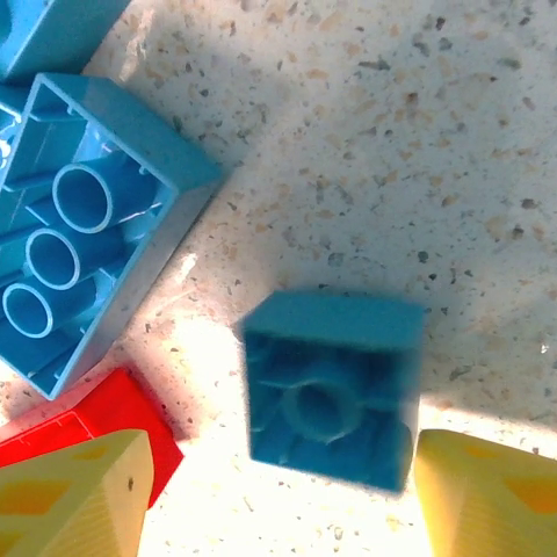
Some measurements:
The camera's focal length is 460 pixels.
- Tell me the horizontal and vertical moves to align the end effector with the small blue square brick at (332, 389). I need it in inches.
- 0.3 inches to the right and 0.8 inches up.
